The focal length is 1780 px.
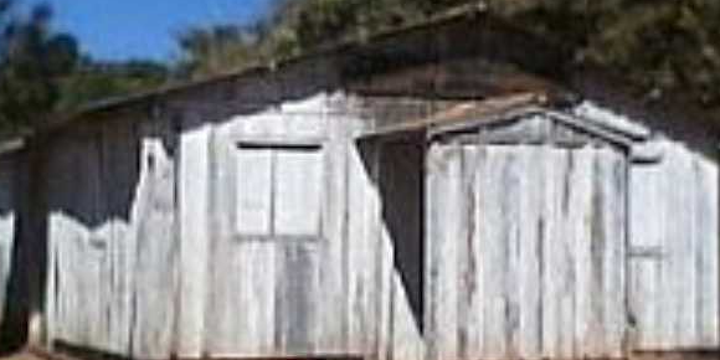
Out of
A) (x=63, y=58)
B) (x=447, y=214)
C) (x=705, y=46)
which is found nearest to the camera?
(x=447, y=214)

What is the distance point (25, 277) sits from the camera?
24722 mm

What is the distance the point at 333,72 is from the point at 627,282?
4.10 m

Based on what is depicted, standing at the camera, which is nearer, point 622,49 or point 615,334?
point 615,334

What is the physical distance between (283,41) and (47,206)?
9.91m

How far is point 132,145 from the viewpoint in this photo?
19517 millimetres

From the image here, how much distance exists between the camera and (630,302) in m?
20.3

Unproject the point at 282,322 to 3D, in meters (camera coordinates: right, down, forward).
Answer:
(-0.82, 1.51, 18.91)

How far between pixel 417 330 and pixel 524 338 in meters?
1.17

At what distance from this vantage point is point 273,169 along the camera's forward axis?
18.9 metres

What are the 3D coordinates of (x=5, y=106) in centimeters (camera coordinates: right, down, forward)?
(-781, -163, 3926)

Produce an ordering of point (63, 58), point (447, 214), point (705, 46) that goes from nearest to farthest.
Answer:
point (447, 214)
point (705, 46)
point (63, 58)

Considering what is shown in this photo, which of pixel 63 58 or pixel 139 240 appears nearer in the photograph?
pixel 139 240

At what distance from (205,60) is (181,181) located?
88.0ft

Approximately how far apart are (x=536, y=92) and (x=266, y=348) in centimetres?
435

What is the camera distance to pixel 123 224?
64.6 feet

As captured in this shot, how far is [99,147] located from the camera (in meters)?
20.9

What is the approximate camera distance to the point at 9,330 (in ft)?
81.4

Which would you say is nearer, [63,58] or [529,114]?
[529,114]

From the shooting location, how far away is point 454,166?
18781 millimetres

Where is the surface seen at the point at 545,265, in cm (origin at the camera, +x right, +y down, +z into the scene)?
(201, 92, 1930)

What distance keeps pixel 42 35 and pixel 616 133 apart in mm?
26150

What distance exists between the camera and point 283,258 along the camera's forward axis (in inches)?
744
